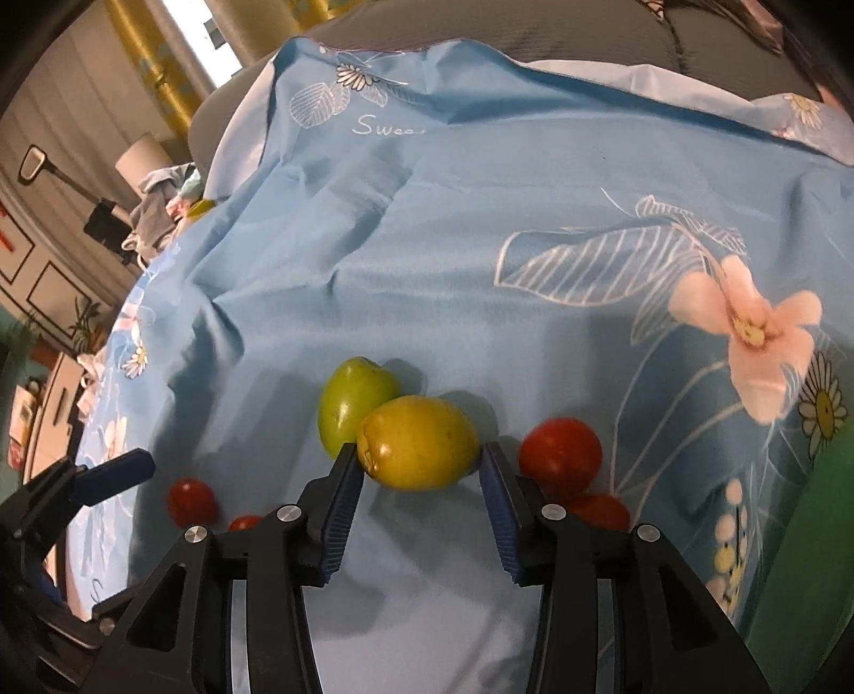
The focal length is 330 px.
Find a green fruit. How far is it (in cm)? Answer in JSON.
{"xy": [352, 398], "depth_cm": 12.7}
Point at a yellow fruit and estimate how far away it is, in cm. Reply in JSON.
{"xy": [419, 450], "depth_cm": 10.2}
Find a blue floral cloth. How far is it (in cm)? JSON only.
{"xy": [480, 240], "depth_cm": 14.1}
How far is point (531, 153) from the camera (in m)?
0.219
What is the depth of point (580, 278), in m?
0.126
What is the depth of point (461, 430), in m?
0.109
